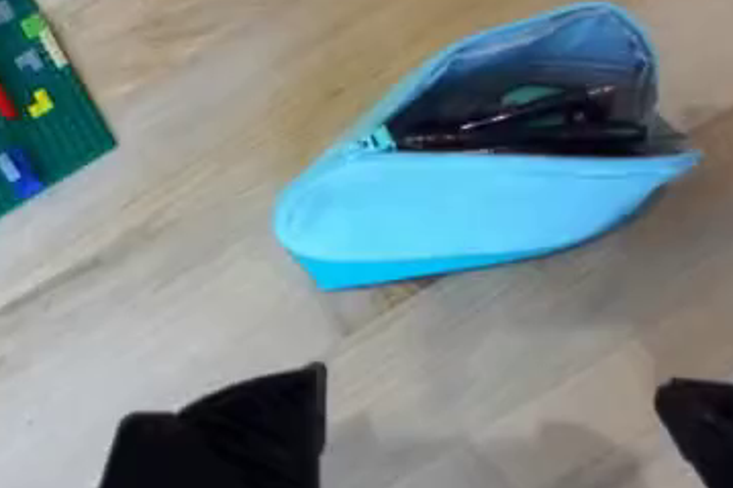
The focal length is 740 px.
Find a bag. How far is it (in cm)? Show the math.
Location: (448, 190)
Opposite edges: (287, 247), (653, 82)
Apparent span = sqrt((653 - 287)^2 + (247 - 82)^2) = 401 px
True span ≈ 22.6 cm
Depth = focal length * true span / apparent span = 740 * 22.6 / 401 = 41.7 cm
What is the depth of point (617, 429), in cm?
43.3
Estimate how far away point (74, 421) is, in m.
0.47
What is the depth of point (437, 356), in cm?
45.3
